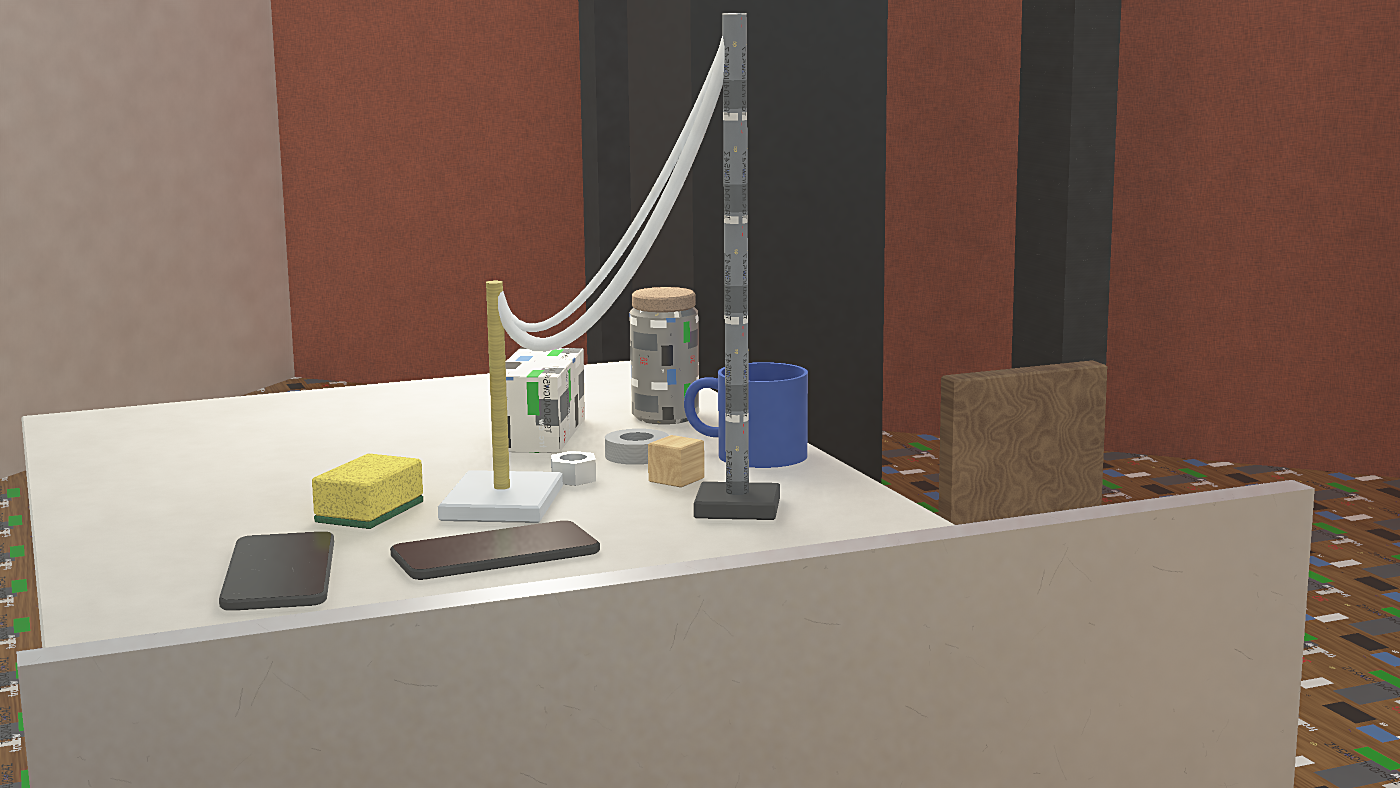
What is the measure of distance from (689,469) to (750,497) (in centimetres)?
10.5

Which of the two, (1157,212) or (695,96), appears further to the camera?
(1157,212)

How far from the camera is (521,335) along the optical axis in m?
1.486

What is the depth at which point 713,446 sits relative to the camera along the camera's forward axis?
170.7cm

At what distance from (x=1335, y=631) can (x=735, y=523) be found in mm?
1847

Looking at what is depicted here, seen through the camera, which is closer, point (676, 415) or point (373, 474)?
point (373, 474)

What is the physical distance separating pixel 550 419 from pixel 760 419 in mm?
205

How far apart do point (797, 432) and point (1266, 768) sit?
63.1 centimetres

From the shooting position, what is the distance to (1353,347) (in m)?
3.845

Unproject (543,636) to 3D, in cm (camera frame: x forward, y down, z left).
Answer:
(89.9, 12.2, 7.9)

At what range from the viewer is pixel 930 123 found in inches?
161.54

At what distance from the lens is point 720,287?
3.255m

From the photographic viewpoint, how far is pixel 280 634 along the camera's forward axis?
84.9cm

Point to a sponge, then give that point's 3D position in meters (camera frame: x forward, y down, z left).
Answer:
(367,490), at (1.454, 0.078, 0.270)

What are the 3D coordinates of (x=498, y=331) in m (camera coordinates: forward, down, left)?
(1.487, -0.052, 0.168)

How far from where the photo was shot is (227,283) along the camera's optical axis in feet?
15.276

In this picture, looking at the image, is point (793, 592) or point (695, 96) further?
point (695, 96)

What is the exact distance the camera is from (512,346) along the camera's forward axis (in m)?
4.666
